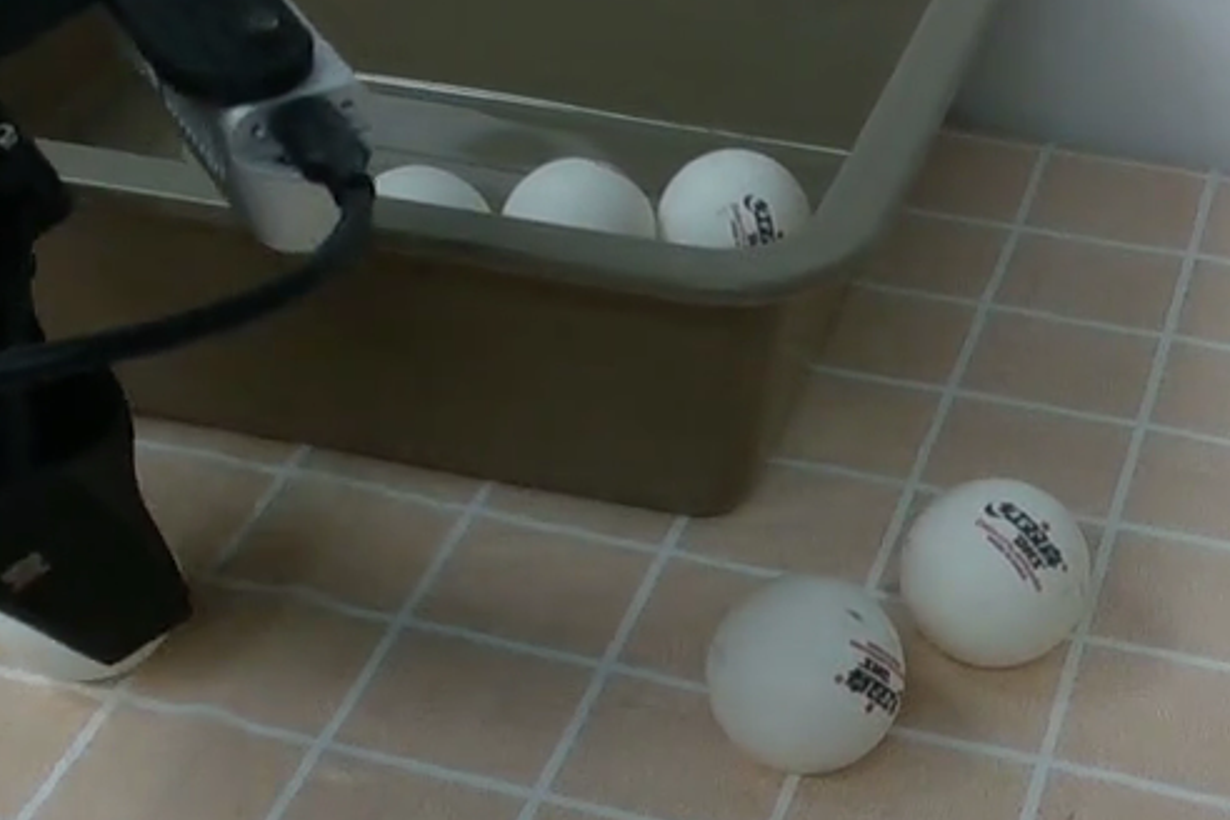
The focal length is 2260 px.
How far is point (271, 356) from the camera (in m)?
0.522
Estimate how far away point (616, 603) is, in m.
0.506
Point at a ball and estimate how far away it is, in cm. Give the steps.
Position in the image: (801, 653)
Opposite edges: (706, 676), (906, 676)
Size in the image = 906 − 706 = 200 px
Actual size ≈ 4.0 cm
Depth = focal length × actual size ÷ size in the image = 2260 × 4.0 ÷ 200 = 45.2 cm
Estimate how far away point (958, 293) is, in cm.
60.3
